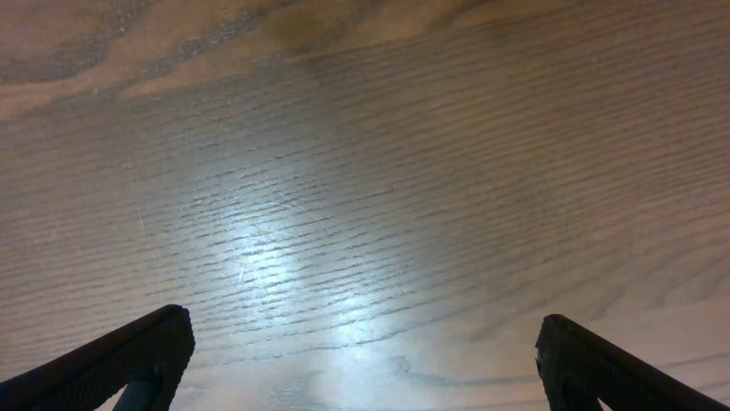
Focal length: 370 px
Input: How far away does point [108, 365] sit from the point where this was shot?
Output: 7 cm
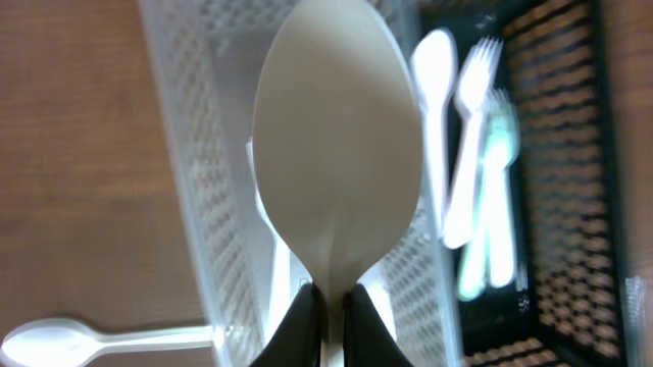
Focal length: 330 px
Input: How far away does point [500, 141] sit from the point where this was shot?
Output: 25 cm
